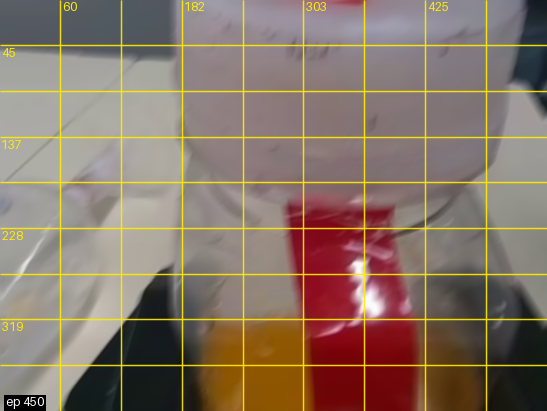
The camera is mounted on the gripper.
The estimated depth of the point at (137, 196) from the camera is 35 centimeters.
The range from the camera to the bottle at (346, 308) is 6 centimeters.
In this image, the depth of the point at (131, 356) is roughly 7 centimeters.
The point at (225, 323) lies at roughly 6 centimeters from the camera.
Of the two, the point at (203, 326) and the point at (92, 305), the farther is the point at (92, 305).
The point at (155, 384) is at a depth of 6 centimeters.
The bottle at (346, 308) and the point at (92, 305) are 23 centimeters apart.
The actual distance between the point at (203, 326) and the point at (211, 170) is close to 2 centimeters.
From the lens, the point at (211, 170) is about 7 centimeters away.
